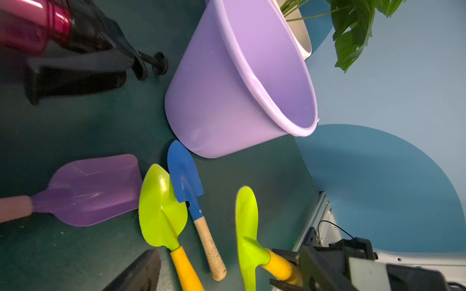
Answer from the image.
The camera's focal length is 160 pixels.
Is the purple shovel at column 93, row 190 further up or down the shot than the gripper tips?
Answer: up
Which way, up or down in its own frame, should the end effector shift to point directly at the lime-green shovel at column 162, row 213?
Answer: down
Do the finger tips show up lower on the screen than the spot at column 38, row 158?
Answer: yes
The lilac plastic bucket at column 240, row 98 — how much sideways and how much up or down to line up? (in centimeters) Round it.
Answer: right 1 cm, up 6 cm
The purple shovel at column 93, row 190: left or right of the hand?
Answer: left
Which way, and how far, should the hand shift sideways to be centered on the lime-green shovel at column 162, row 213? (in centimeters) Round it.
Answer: left 9 cm
